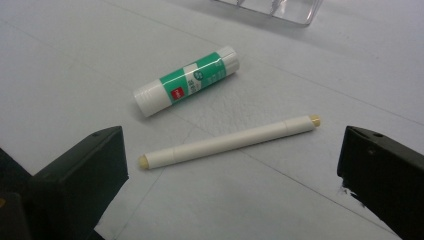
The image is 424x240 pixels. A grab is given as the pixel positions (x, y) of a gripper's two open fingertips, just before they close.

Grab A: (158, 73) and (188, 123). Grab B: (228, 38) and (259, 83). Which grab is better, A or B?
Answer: A

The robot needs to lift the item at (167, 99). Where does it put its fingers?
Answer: [[163, 70], [217, 108]]

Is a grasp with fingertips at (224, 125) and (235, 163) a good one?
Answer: Yes

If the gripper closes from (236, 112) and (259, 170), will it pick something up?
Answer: Yes

